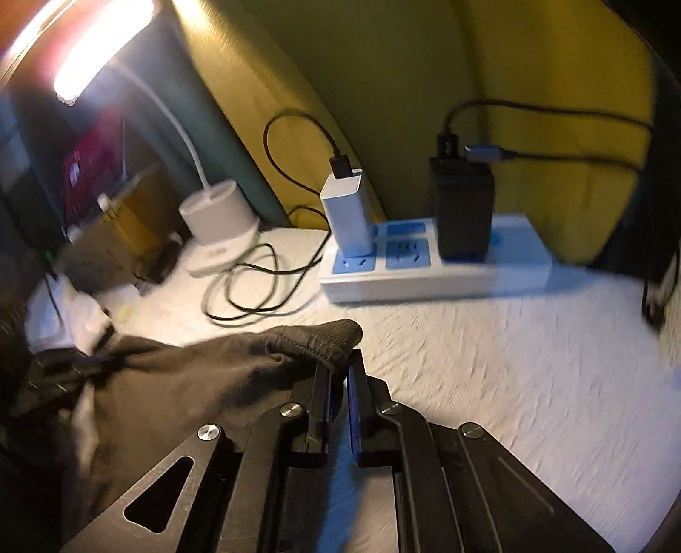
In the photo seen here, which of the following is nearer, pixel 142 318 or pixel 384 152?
pixel 384 152

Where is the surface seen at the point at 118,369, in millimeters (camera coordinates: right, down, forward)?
(-215, 78, 181)

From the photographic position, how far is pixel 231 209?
292 millimetres

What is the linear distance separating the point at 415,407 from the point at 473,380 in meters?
0.041

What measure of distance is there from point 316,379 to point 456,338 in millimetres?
114

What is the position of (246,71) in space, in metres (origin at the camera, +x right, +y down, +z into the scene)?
(-0.068, -0.160, 0.134)

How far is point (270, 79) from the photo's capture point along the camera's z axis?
138 mm

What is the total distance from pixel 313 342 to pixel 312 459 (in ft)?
0.199

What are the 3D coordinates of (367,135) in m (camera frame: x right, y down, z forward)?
(0.022, -0.118, 0.177)

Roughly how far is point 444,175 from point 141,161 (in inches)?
14.64

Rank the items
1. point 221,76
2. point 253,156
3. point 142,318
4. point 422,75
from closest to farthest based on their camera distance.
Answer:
point 422,75 → point 221,76 → point 253,156 → point 142,318

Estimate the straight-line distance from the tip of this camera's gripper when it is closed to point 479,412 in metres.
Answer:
0.093

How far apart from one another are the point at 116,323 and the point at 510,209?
51.5 centimetres

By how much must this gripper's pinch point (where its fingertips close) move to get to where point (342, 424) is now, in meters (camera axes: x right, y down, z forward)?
(0.001, 0.048, 0.020)

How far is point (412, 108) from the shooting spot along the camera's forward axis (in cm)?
15.1

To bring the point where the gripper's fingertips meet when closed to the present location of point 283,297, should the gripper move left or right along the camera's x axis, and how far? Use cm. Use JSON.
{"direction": "left", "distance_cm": 5.2}

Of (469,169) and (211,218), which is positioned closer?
(469,169)

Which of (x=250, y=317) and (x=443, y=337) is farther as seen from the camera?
(x=250, y=317)

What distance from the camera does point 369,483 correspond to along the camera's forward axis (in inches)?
4.77

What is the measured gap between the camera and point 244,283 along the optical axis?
26.7 cm

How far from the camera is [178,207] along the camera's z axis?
35.9cm

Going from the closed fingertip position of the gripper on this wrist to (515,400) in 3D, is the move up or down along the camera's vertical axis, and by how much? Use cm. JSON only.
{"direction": "down", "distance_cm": 3.3}

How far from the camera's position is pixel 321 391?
3.62 inches

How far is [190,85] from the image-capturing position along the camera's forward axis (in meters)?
0.169

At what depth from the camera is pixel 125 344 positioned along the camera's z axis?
18.3 centimetres

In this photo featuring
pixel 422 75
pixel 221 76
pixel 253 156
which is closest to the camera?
pixel 422 75

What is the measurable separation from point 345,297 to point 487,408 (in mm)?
134
